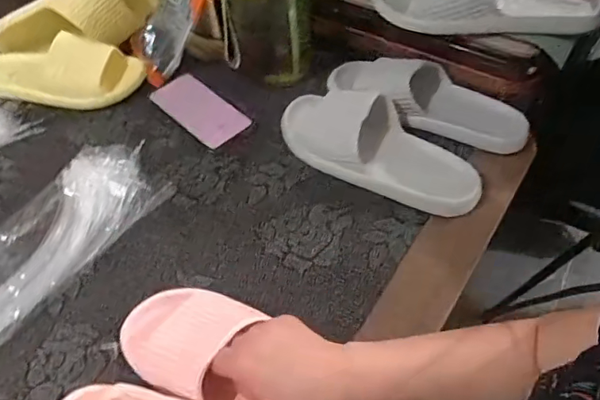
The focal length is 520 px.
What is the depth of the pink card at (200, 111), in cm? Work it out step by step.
Opposite edges: (164, 85), (234, 137)
Physical size across the line of sight ~ 12.1 cm
Size in the image = sqrt((234 - 164)**2 + (137 - 85)**2) = 87 px
Distance = focal length * physical size / size in the image = 520 * 12.1 / 87 = 72.3 cm
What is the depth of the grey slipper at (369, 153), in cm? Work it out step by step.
Opposite edges: (285, 107), (481, 185)
Physical size across the line of sight ~ 26.2 cm
Size in the image = sqrt((481 - 285)**2 + (185 - 107)**2) = 211 px
Distance = focal length * physical size / size in the image = 520 * 26.2 / 211 = 64.6 cm
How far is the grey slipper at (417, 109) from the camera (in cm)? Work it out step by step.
Opposite edges: (344, 63), (524, 146)
Physical size across the line of sight ~ 26.4 cm
Size in the image = sqrt((524 - 344)**2 + (146 - 63)**2) = 198 px
Distance = focal length * physical size / size in the image = 520 * 26.4 / 198 = 69.3 cm
